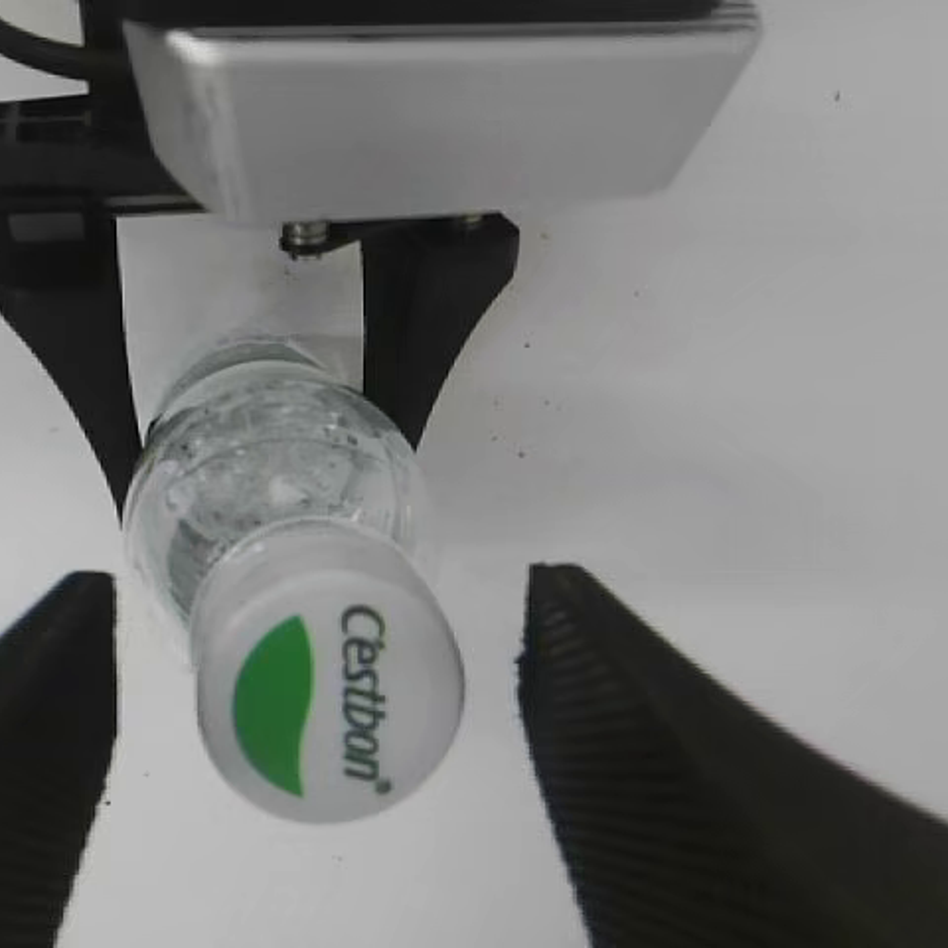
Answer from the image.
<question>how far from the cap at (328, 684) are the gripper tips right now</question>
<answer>1.2 centimetres</answer>
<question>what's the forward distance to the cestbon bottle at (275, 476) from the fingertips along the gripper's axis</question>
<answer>4.0 centimetres</answer>
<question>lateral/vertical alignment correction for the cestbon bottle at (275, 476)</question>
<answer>left 0.8 centimetres; up 0.3 centimetres</answer>
